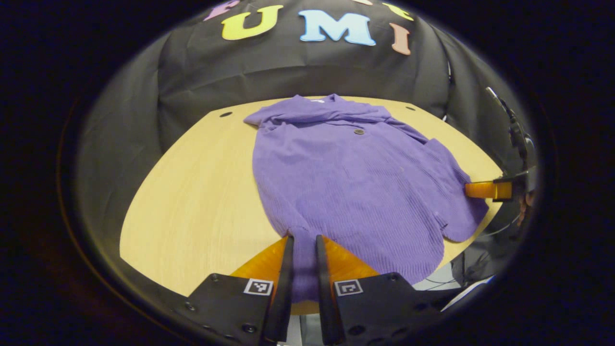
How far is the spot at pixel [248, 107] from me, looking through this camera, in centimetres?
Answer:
61 centimetres
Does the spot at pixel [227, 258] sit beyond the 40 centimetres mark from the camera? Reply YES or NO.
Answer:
NO
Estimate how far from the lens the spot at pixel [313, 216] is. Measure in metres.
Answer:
0.18 metres
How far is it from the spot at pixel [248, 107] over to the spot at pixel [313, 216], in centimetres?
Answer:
65 centimetres
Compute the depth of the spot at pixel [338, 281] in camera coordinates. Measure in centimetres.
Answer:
7 centimetres
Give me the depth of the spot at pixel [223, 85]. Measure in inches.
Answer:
24 inches
